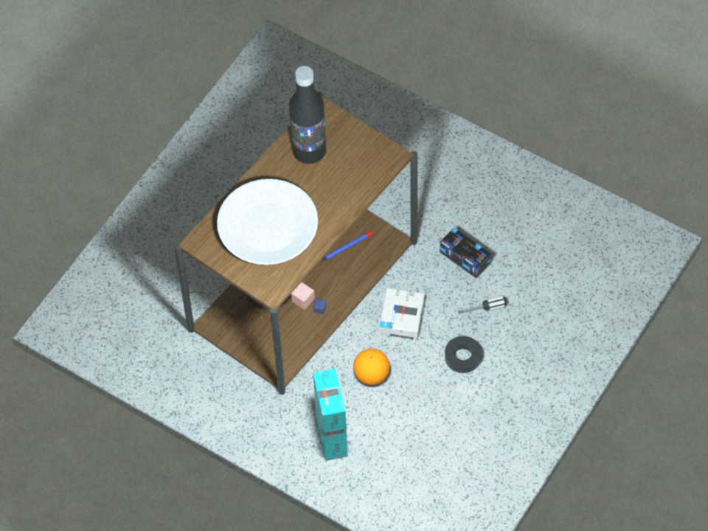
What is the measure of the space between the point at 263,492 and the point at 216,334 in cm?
94.0

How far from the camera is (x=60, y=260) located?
18.100 ft

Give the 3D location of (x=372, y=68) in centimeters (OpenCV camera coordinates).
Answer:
(4.6, -47.8, 577.9)

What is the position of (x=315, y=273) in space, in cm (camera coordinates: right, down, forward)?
(-7.2, 1.4, 440.4)

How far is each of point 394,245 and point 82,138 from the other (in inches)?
58.15

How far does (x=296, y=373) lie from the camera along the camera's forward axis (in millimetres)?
4299

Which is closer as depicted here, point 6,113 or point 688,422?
point 688,422

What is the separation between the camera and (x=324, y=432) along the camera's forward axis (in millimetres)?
4120

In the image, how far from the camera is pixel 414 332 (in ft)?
14.161

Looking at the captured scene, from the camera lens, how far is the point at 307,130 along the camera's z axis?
4.096 metres

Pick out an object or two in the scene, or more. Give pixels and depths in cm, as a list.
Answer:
- box [402,313]: 433.2 cm

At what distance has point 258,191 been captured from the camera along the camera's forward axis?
13.578 ft

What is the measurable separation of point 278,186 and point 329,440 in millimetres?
451

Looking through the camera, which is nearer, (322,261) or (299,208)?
(299,208)

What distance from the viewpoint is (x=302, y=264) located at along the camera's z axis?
160.59 inches

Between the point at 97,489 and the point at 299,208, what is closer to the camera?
the point at 299,208

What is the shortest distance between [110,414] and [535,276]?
4.261ft

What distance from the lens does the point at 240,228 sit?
411.4cm
